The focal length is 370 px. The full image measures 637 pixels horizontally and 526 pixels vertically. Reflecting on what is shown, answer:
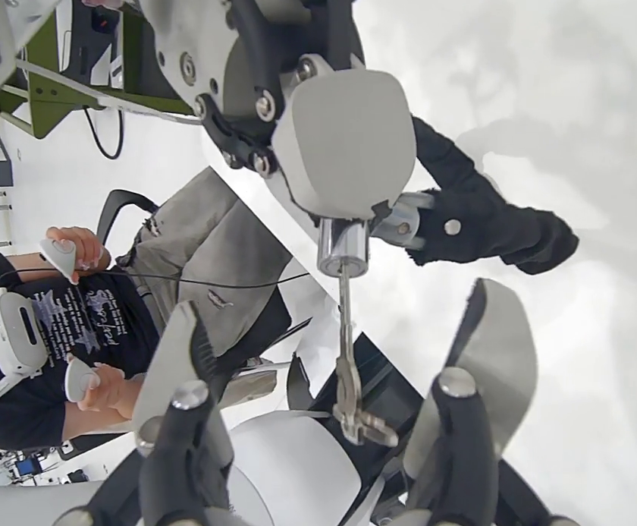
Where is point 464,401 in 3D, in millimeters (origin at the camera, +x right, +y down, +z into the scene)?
(32, 31, 77)

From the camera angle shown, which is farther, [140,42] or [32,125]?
[140,42]

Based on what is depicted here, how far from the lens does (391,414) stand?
822mm

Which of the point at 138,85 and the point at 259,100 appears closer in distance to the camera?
the point at 259,100

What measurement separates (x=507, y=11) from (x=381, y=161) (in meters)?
0.27

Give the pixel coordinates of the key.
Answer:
(346,348)

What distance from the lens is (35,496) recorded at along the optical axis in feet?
0.88

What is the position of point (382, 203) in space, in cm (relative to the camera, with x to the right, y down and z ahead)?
(2.1, -2.0, 12.5)

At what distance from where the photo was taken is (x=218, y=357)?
89.3 centimetres

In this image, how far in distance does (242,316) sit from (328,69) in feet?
2.40

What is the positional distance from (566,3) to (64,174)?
3.40 m

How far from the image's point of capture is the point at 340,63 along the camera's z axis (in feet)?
0.39

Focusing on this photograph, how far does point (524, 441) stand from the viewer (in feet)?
1.08

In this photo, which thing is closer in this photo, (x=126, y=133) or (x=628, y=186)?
(x=628, y=186)

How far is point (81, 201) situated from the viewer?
2704mm

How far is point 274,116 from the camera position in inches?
4.68

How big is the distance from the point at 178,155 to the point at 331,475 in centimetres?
167.1

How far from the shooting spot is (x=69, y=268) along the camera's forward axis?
74.5cm
